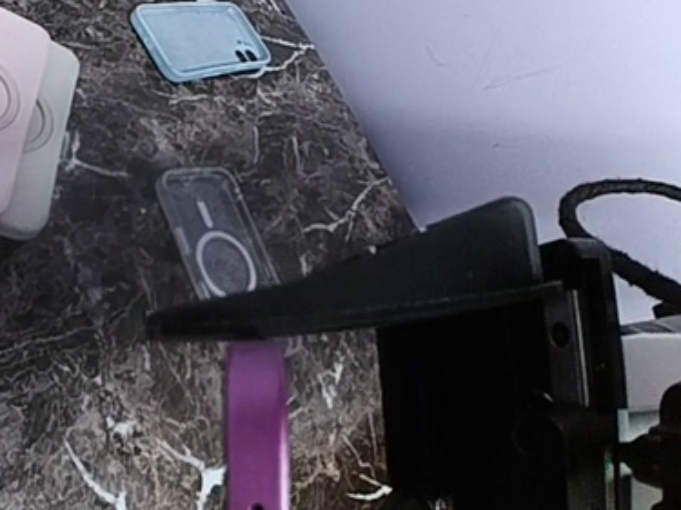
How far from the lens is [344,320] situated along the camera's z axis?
0.111 m

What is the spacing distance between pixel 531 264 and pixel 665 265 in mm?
615

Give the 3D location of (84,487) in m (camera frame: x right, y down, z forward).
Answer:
(-0.131, 0.123, 0.292)

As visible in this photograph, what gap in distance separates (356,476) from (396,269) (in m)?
0.383

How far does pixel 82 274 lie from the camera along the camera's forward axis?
0.343m

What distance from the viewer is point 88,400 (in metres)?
0.315

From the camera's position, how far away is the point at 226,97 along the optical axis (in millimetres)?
521

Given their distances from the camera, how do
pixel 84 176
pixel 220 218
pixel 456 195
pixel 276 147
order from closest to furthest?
pixel 84 176 < pixel 220 218 < pixel 276 147 < pixel 456 195

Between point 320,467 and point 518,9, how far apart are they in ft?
1.720

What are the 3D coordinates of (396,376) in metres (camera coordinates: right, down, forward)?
(0.016, 0.034, 0.173)

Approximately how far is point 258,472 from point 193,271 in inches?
14.07

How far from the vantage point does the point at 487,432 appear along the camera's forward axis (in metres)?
0.145

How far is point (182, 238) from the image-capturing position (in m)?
0.414

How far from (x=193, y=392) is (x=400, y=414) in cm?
23.5

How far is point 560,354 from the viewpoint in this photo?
132 millimetres

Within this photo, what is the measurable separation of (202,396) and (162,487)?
2.65 inches

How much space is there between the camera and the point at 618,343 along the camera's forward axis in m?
0.134

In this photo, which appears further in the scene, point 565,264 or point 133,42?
point 133,42

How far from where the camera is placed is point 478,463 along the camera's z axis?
0.146 m

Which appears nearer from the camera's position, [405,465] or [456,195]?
[405,465]

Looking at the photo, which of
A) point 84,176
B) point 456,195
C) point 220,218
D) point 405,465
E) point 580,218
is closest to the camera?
point 405,465

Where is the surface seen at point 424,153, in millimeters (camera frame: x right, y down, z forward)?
(103, -123, 755)

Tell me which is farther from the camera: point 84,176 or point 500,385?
point 84,176
